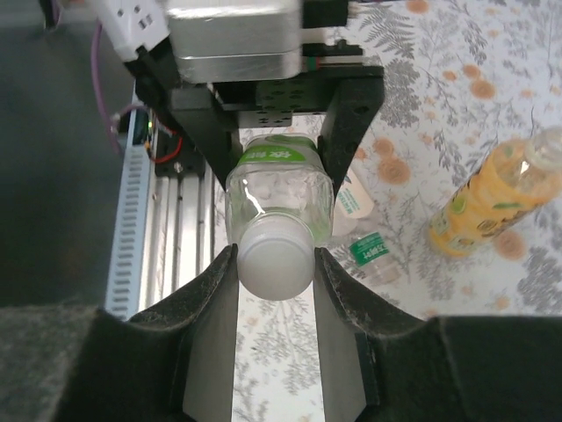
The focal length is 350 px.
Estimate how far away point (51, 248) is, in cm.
45.3
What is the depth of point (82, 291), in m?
0.429
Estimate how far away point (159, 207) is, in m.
0.475
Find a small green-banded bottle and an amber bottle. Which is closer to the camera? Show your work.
Small green-banded bottle: pixel (376, 255), depth: about 39.5 cm
Amber bottle: pixel (487, 198), depth: about 30.8 cm
Depths: 30.8 < 39.5
Answer: amber bottle
